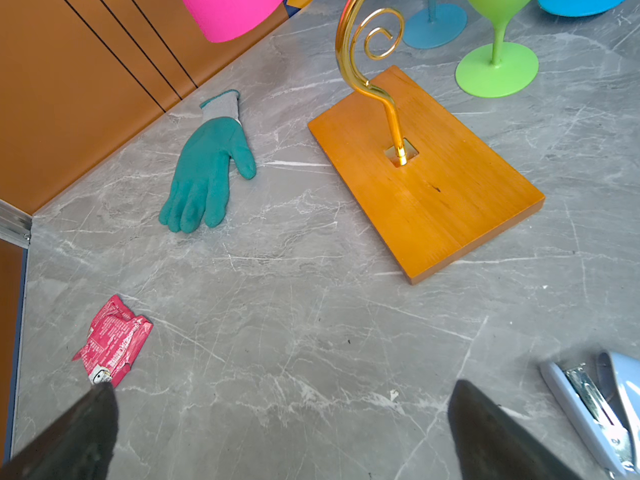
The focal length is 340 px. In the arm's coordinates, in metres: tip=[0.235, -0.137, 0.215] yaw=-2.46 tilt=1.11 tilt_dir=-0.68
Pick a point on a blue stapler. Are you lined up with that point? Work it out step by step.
Blue stapler: at (613, 415)
Where the gripper would land if lowered vertically: (385, 434)
Offset right in the picture ≈ 0.132 m
Offset up in the picture ≈ 0.005 m
Picture right, in the arm's axes = (cos(yaw), sin(yaw)) = (cos(-2.46), sin(-2.46)) = (-0.777, -0.630)
Picture up, in the arm's axes = (-sin(yaw), cos(yaw)) = (0.630, -0.777)
Move = offset right × picture right + offset up × picture up = 0.132 × (-0.777, -0.630) + 0.005 × (0.630, -0.777) = (-0.099, -0.087) m
New position = tip + move = (0.235, -0.137) + (-0.099, -0.087) = (0.136, -0.224) m
Length of the move = √((-0.099)² + (-0.087)²) = 0.132 m
Lined up (within 0.02 m)? 0.132 ≥ 0.02, so no
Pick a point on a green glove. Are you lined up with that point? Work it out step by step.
Green glove: at (200, 184)
Where the gripper would land if lowered vertically: (385, 434)
Offset right in the picture ≈ -0.185 m
Offset up in the picture ≈ 0.259 m
Picture right, in the arm's axes = (cos(yaw), sin(yaw)) = (cos(-2.46), sin(-2.46)) = (-0.777, -0.630)
Picture up, in the arm's axes = (-sin(yaw), cos(yaw)) = (0.630, -0.777)
Move = offset right × picture right + offset up × picture up = -0.185 × (-0.777, -0.630) + 0.259 × (0.630, -0.777) = (0.307, -0.085) m
New position = tip + move = (0.235, -0.137) + (0.307, -0.085) = (0.542, -0.222) m
Length of the move = √(0.307² + (-0.085)²) = 0.319 m
Lined up (within 0.02 m)? 0.319 ≥ 0.02, so no
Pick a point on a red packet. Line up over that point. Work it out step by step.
Red packet: at (119, 331)
Where the gripper would land if lowered vertically: (385, 434)
Offset right in the picture ≈ -0.275 m
Offset up in the picture ≈ 0.099 m
Picture right, in the arm's axes = (cos(yaw), sin(yaw)) = (cos(-2.46), sin(-2.46)) = (-0.777, -0.630)
Picture up, in the arm's axes = (-sin(yaw), cos(yaw)) = (0.630, -0.777)
Move = offset right × picture right + offset up × picture up = -0.275 × (-0.777, -0.630) + 0.099 × (0.630, -0.777) = (0.276, 0.096) m
New position = tip + move = (0.235, -0.137) + (0.276, 0.096) = (0.511, -0.041) m
Length of the move = √(0.276² + 0.096²) = 0.292 m
Already lined up (within 0.02 m)? 0.292 ≥ 0.02, so no
